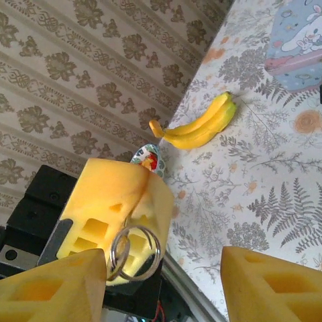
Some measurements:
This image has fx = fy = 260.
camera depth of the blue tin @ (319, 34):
357 millimeters
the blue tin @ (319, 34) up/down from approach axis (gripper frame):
Up: 79 millimeters
